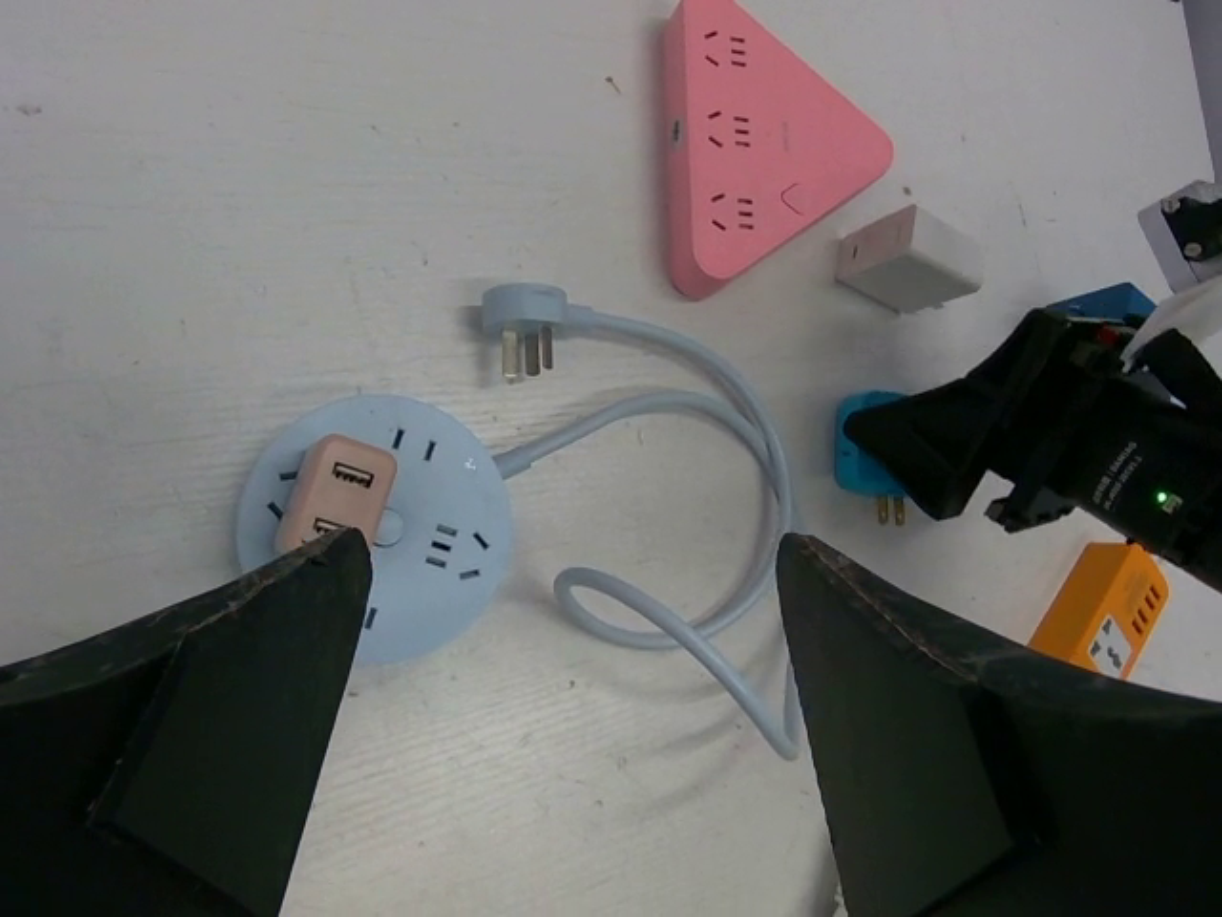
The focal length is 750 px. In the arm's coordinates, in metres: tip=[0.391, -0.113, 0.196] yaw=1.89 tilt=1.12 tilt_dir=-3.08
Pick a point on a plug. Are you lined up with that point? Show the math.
Plug: at (346, 476)
Where the gripper would land, going straight down: (402, 568)
Offset right in the image ≈ -0.029 m
Offset up in the image ≈ 0.026 m
Image right, in the arm's axes = (cos(yaw), sin(yaw)) = (cos(1.89), sin(1.89)) = (-0.314, 0.949)
Image up, in the arm's axes = (-sin(yaw), cos(yaw)) = (-0.949, -0.314)
Move = offset right * image right + offset up * image up = -0.029 * (-0.314, 0.949) + 0.026 * (-0.949, -0.314) = (-0.016, -0.036) m
New position = tip + move = (0.391, -0.113) + (-0.016, -0.036) = (0.375, -0.149) m
Length of the move = sqrt((-0.016)^2 + (-0.036)^2) = 0.039 m
Lined up (within 0.02 m)? 0.039 >= 0.02, so no
